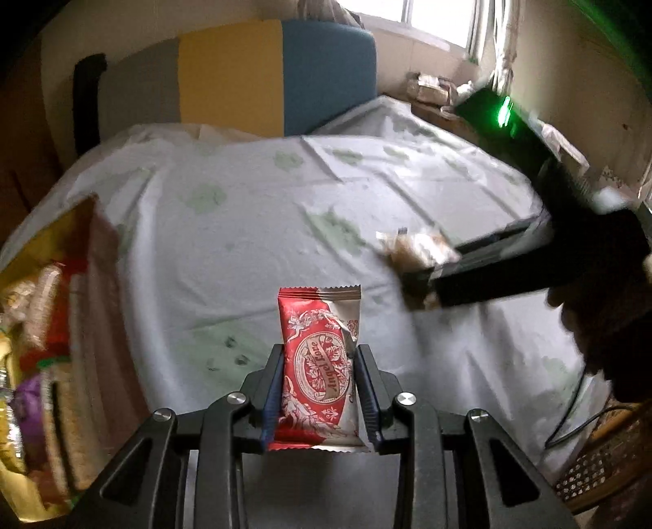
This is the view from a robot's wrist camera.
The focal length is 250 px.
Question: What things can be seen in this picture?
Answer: There is a red and white wrapped snack, black gripper jaws, a second dark gripper with a green light, a bag of wrapped items, a pale sheet, a striped cushion or headboard and a window.

Question: What's the camera depth reading for the white tablecloth at (245,204)?
Answer: ~9.6 inches

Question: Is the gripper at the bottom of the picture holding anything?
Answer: Yes, it has a red and white wrapped snack between its jaws.

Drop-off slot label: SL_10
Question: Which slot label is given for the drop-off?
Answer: The drop-off slot label is SL_10.

Question: When you look at this photo, can you tell me which of the two, the surface at (299,392) or the surface at (198,302), is positioned farther away from the camera that took it?
Answer: The surface at (198,302)

Question: At what distance from the camera does the surface at (172,243) appear?
Answer: ~7.8 inches

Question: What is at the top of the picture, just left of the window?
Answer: It is a padded cushion or headboard with grey, yellow and blue stripes.

